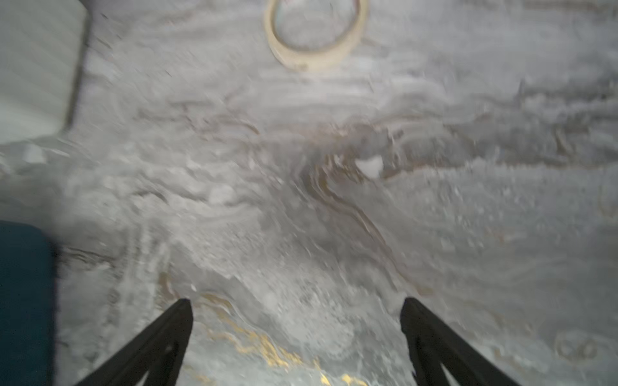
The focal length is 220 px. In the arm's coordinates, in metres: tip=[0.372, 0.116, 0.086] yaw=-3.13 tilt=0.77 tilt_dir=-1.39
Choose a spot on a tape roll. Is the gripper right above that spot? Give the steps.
Tape roll: pixel (299, 60)
Spot straight below the gripper: (315, 289)
Offset right in the image ≈ -0.014 m
Offset up in the image ≈ 0.200 m
Image right, in the arm's axes = (cos(yaw), sin(yaw)) = (cos(-3.13), sin(-3.13)) = (-1.000, -0.012)
Image up, in the arm's axes = (-sin(yaw), cos(yaw)) = (0.012, -1.000)
Move = offset right × image right + offset up × image up = -0.014 × (-1.000, -0.012) + 0.200 × (0.012, -1.000) = (0.016, -0.200) m
Goal = tip + move = (0.372, 0.116) + (0.016, -0.200) = (0.388, -0.084) m
Distance to move = √(0.016² + (-0.200)²) = 0.201 m
Lined up (within 0.02 m)? 0.201 ≥ 0.02, so no
